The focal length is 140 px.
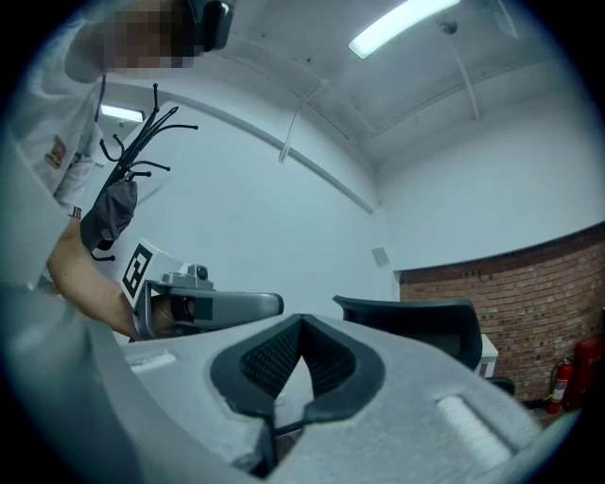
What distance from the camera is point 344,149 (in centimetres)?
171.4

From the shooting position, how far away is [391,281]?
4.948 feet

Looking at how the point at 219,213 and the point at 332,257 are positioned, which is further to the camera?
the point at 332,257

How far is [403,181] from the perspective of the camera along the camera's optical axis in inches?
68.52

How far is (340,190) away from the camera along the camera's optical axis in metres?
1.522

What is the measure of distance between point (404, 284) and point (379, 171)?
6.063 feet

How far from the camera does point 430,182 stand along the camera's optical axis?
1.401 m

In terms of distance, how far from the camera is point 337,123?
1717mm

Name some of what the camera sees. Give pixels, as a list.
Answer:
- backrest [416, 325]

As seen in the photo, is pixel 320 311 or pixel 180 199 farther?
pixel 320 311

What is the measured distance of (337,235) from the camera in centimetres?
132.8

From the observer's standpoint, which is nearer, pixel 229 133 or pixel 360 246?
pixel 229 133

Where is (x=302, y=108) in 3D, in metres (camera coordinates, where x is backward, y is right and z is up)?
(-1.428, -0.010, 1.699)

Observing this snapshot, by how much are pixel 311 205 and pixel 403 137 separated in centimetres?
200.3

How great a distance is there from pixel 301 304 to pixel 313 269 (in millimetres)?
278

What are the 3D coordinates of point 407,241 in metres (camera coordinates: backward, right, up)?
(-1.504, 1.261, -0.004)

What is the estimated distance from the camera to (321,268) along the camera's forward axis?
3.721 feet

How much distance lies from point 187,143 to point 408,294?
2543 millimetres
